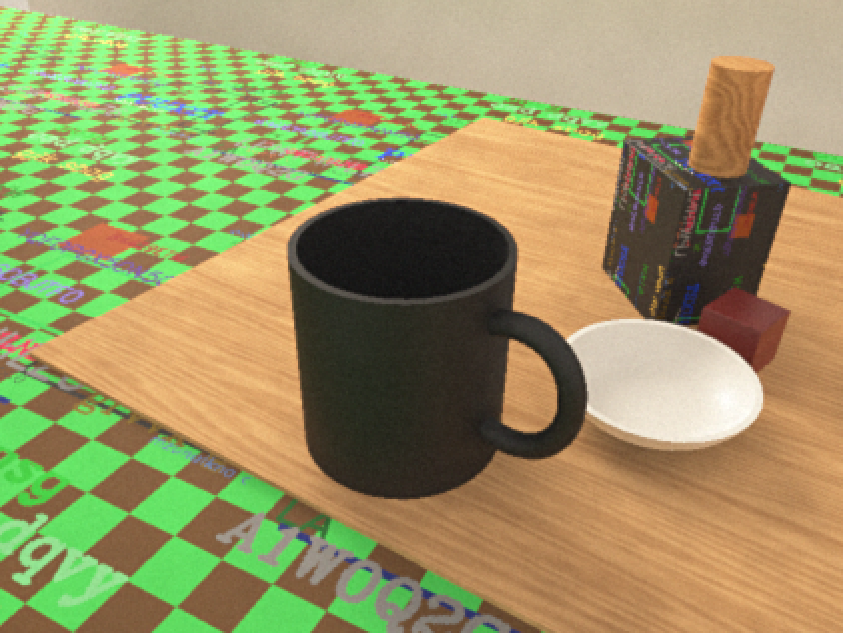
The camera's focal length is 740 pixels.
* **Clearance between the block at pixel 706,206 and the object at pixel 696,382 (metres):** 0.024
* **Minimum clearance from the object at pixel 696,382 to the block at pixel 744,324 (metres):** 0.008
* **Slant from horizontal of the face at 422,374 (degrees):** 90
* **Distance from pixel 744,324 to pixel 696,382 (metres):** 0.033
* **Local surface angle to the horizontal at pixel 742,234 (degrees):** 90
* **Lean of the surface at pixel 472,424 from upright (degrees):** 1
